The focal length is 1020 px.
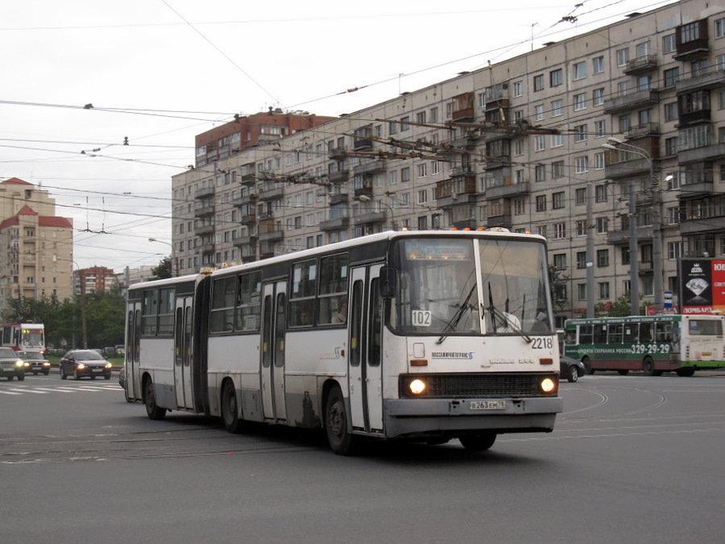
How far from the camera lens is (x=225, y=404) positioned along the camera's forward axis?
17281mm

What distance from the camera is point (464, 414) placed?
11.5m

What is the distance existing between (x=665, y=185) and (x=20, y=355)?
38.6 m

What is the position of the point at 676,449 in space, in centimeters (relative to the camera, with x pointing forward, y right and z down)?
(1347, 414, 234)

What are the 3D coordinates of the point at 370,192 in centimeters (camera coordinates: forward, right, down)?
(7988, 60, -624)

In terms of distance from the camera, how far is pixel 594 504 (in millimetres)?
8758

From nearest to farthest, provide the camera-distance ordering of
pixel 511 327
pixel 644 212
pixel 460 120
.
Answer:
1. pixel 511 327
2. pixel 644 212
3. pixel 460 120

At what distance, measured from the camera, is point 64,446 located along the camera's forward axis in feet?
49.2

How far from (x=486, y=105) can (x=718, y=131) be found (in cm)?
1716

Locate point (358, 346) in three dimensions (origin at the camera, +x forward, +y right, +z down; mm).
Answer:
(12570, -55, 912)

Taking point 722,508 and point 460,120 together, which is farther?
point 460,120

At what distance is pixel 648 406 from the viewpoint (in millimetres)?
22766

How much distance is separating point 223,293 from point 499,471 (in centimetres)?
790

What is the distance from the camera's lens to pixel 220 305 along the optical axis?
17859 millimetres

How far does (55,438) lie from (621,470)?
30.5 feet

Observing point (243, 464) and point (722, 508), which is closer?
point (722, 508)

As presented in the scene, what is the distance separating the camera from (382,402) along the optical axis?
11766 millimetres

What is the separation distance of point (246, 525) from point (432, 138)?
206 feet

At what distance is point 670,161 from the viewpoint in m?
62.1

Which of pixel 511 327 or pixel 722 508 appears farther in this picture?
pixel 511 327

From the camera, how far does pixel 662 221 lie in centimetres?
6206

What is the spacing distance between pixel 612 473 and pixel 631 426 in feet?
22.3

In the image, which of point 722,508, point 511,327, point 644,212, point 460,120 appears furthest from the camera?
point 460,120
